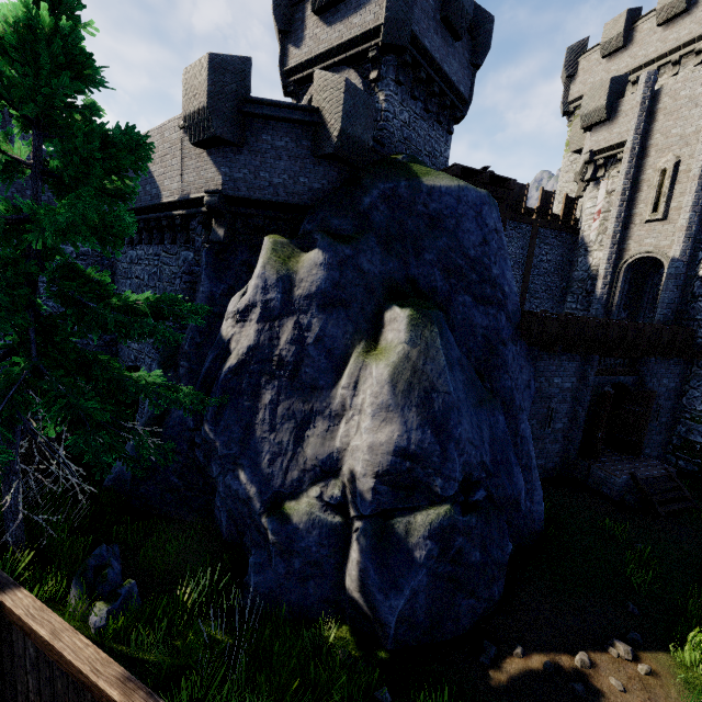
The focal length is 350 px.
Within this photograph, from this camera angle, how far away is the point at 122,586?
5.61 metres

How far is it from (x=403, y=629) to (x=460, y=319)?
22.7ft

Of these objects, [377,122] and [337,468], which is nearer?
[337,468]

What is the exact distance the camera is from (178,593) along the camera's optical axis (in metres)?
6.19

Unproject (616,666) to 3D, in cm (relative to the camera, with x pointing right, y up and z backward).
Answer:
(462, -548, -610)

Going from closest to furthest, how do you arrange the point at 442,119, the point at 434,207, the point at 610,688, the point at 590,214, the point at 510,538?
1. the point at 610,688
2. the point at 510,538
3. the point at 434,207
4. the point at 442,119
5. the point at 590,214

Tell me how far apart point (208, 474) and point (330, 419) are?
3516 millimetres

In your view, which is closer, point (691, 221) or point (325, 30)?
point (325, 30)

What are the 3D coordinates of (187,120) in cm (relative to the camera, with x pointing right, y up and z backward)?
(-443, 623, -948)

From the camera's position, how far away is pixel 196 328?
977cm

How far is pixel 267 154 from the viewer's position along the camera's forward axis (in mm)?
9758

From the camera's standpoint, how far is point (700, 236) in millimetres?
14289

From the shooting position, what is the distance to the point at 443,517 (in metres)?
6.59

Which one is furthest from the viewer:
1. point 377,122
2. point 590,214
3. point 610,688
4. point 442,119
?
point 590,214

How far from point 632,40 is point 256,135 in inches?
981

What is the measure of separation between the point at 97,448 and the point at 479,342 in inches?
338

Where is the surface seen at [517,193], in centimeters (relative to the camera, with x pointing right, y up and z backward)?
(923, 874, -1950)

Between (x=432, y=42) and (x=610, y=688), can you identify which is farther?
(x=432, y=42)

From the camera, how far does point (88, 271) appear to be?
19.7 feet

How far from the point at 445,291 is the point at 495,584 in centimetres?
679

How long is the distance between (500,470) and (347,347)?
440cm

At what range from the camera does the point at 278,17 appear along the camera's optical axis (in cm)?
1325

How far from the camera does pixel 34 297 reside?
5.24 m
